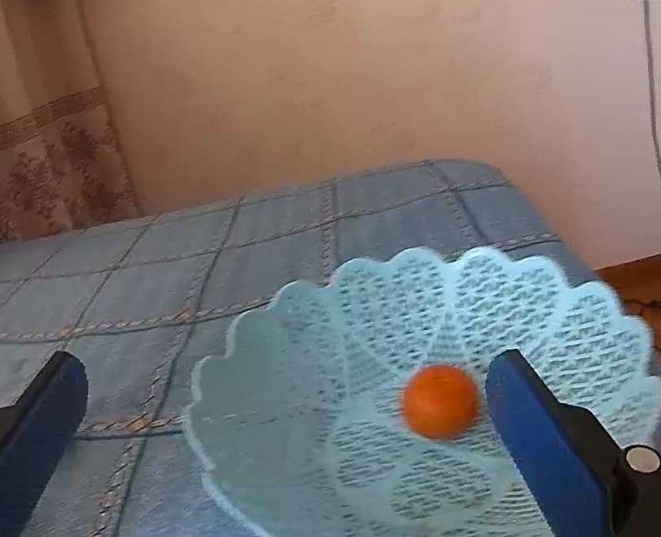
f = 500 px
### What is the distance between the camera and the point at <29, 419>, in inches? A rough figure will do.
Approximately 3 inches.

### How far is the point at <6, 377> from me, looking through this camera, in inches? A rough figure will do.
Close to 15 inches.

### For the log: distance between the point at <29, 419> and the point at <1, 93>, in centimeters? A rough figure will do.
My estimate is 98 centimeters.

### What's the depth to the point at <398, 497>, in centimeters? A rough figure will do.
It's roughly 21 centimeters from the lens.

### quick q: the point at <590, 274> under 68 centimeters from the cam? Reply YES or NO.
YES

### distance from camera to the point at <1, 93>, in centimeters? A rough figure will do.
Approximately 78 centimeters.

